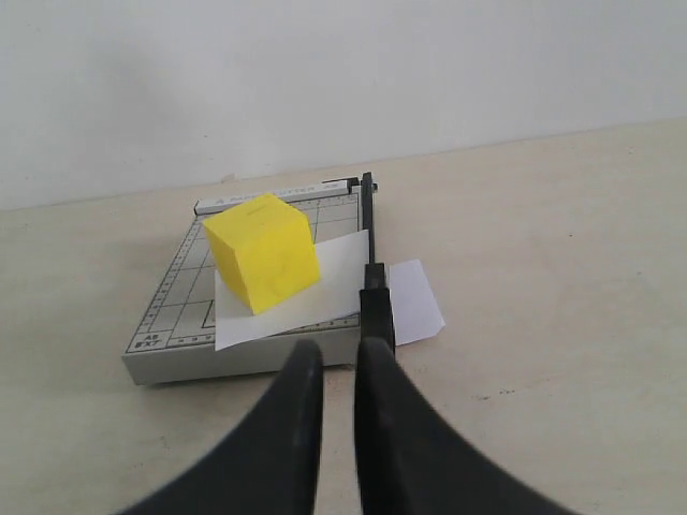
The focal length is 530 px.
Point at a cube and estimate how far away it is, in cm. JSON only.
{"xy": [261, 240], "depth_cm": 37.4}
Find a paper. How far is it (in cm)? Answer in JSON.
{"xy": [330, 299], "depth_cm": 39.4}
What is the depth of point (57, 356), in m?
0.453
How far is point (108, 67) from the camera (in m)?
0.634
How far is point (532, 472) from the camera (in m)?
0.293
